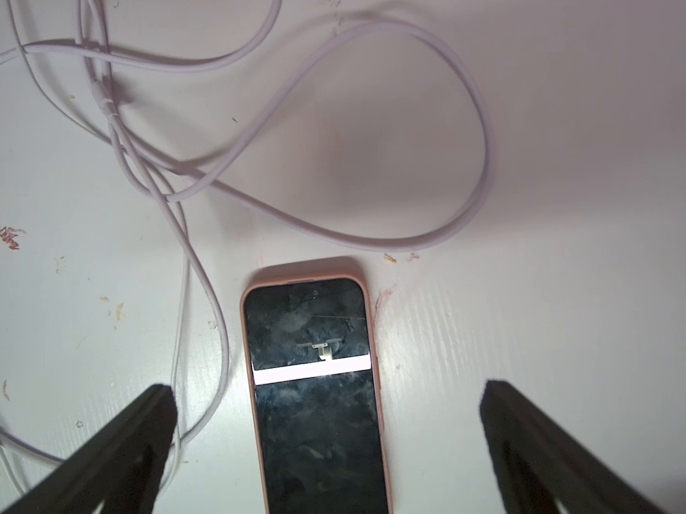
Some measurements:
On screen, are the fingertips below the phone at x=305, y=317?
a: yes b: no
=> a
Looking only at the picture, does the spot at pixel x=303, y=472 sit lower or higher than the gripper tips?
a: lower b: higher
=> a
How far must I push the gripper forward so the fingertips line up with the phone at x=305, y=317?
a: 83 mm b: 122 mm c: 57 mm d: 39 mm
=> a
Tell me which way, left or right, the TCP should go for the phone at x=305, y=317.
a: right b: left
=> b
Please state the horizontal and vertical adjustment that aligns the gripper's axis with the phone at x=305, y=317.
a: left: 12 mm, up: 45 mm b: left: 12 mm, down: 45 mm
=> b
